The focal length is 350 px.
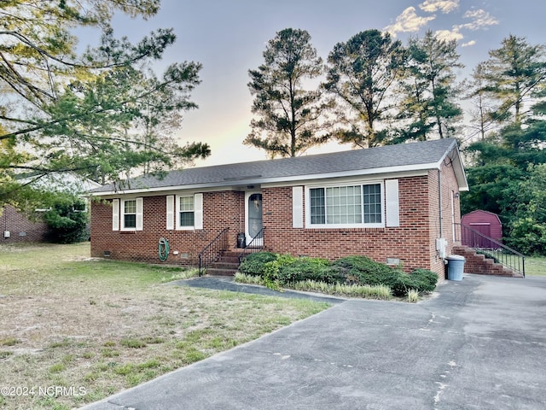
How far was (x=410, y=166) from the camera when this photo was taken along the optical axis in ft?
31.1

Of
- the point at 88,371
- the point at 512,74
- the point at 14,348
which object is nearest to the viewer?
the point at 88,371

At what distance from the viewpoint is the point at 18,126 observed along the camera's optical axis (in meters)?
7.35

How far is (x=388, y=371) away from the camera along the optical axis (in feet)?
12.7

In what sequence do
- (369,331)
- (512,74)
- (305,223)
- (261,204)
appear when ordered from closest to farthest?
1. (369,331)
2. (305,223)
3. (261,204)
4. (512,74)

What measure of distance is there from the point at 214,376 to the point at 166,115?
6.17 metres

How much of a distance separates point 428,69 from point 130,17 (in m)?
24.6

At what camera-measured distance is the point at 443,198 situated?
11836 mm

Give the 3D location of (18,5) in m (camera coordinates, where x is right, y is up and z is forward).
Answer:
(-5.39, 4.22, 7.41)

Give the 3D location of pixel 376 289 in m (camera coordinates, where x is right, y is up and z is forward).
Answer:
(2.46, -2.00, 8.31)

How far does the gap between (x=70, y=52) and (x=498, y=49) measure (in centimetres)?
2707

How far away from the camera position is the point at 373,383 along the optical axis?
3.59 metres

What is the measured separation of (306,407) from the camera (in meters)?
3.07

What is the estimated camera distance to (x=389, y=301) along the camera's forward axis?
7.96 metres

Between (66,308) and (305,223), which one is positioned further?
(305,223)

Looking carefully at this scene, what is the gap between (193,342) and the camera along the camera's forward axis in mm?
4883

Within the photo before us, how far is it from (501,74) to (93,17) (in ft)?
86.9

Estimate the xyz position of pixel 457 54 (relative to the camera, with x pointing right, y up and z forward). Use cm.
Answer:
(1376, 1122, 2608)

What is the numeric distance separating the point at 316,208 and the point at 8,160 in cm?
803

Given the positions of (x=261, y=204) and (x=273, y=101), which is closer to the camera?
(x=261, y=204)

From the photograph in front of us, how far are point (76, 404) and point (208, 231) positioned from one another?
1053 centimetres

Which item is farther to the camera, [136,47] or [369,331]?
[136,47]

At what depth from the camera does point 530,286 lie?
31.3ft
